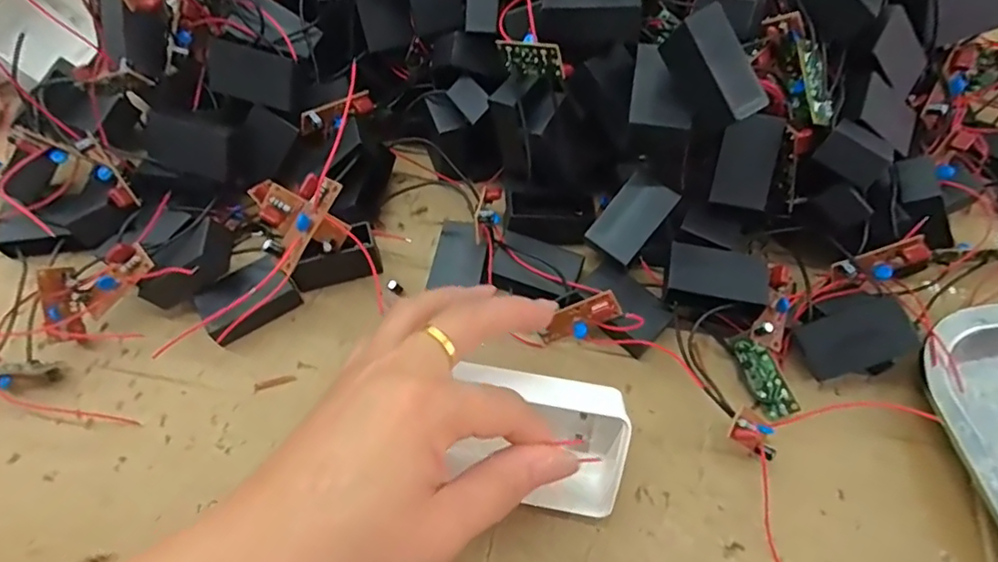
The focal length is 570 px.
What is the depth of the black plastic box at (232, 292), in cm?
30.8
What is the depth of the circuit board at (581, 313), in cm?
29.2
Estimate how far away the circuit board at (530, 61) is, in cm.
27.7
